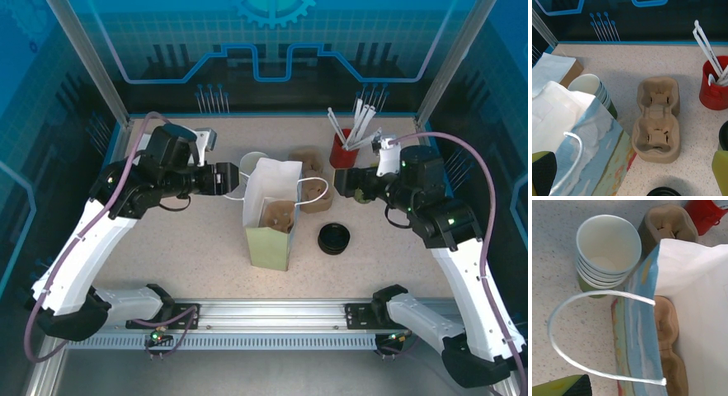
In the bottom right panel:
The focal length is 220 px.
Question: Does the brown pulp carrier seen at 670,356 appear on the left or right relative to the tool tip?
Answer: Right

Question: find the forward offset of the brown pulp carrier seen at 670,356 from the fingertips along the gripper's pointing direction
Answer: About 25.1 centimetres

